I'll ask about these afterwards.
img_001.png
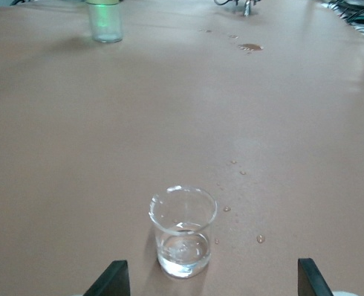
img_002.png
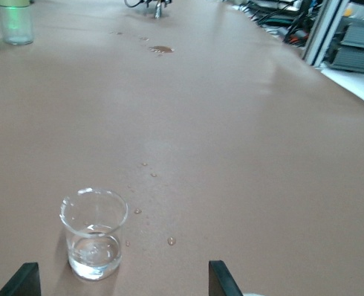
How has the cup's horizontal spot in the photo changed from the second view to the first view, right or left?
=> right
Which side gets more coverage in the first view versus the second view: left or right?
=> left
